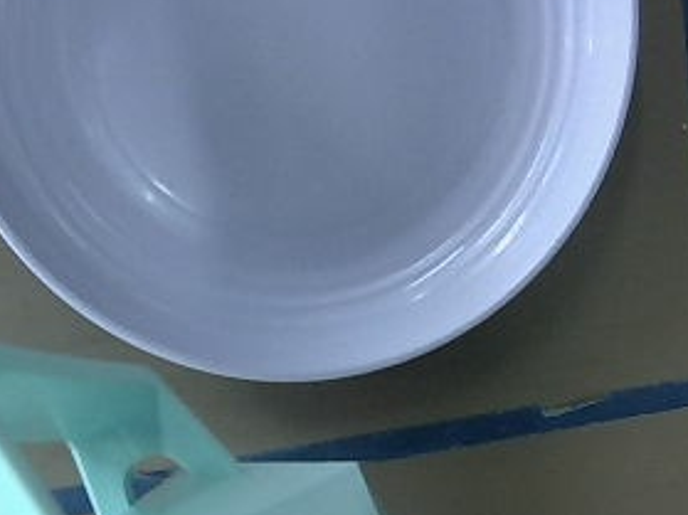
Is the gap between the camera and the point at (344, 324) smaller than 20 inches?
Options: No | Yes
Yes
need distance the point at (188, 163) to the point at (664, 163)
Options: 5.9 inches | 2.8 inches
5.9 inches
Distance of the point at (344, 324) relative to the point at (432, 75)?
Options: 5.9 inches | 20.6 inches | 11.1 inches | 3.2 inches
3.2 inches
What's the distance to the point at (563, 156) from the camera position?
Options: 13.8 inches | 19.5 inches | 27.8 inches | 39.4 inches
13.8 inches
